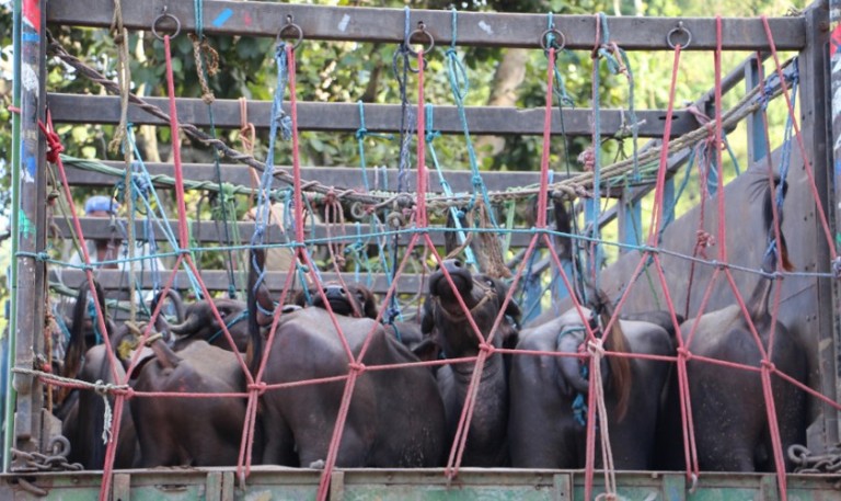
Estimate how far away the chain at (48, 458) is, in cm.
458.2
